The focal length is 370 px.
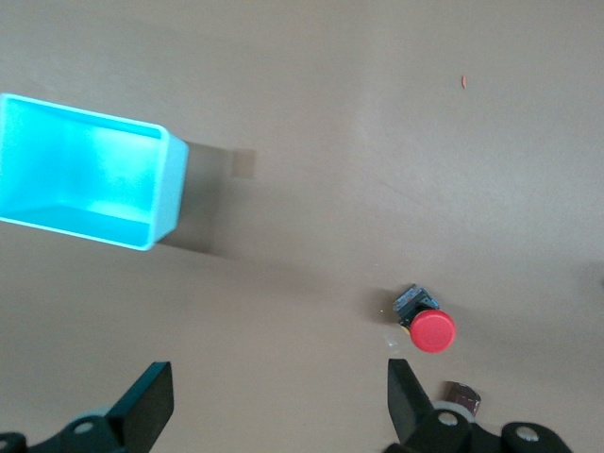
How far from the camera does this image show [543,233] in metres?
0.369

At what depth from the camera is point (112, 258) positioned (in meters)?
0.392

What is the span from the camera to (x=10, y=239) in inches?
15.49

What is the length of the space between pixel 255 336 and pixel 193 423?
0.130 meters

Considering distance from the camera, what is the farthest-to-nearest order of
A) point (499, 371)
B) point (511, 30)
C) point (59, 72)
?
point (499, 371) → point (59, 72) → point (511, 30)

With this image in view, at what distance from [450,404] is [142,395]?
0.365 m

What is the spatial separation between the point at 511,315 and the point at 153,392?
372 millimetres

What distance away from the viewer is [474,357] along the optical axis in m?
0.391

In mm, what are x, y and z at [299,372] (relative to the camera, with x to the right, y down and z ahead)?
(-6, 156, 402)

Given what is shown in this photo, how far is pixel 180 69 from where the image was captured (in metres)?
0.360

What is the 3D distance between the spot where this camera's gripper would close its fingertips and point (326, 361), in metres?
0.250

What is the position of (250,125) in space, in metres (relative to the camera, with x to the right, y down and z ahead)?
(-0.054, -0.105, 0.366)

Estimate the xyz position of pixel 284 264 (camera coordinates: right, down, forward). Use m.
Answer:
(-0.021, 0.036, 0.385)

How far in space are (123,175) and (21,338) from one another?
22.4 centimetres

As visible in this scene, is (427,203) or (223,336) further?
(223,336)

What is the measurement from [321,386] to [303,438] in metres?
0.068

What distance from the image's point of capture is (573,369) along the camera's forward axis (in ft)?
1.274

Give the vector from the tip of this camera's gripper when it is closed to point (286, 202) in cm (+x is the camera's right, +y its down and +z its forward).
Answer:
(-0.9, -9.1, 21.1)

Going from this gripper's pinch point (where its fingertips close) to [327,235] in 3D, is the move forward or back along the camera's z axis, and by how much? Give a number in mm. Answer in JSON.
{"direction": "forward", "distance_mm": 214}

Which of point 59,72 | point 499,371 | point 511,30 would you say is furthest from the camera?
point 499,371

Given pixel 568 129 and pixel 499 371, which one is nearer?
pixel 568 129

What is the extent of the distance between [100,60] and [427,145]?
1.104ft

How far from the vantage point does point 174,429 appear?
1.372ft

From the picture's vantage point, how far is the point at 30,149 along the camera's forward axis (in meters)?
0.335

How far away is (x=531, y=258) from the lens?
1.225 feet

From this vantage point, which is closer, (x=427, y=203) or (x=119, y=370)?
(x=427, y=203)

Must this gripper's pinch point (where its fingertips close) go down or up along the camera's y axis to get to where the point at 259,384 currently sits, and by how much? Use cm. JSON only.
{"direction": "down", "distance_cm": 10.9}
